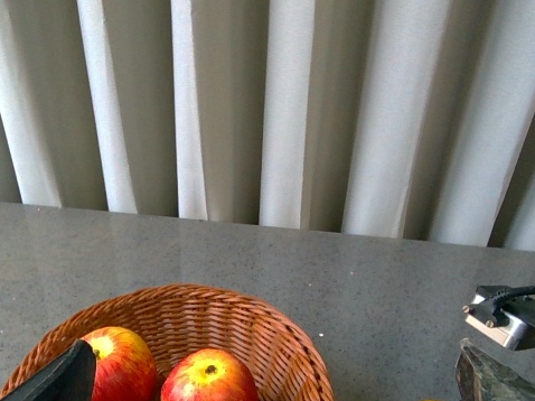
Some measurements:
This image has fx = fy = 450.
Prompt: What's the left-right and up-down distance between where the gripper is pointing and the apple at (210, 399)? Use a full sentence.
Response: Aiming the tool tip at the apple at (210, 399) without moving forward requires 2.1 centimetres left and 15.1 centimetres down.

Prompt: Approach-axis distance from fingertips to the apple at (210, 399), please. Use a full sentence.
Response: The along-axis distance from the fingertips to the apple at (210, 399) works out to 12.9 centimetres.

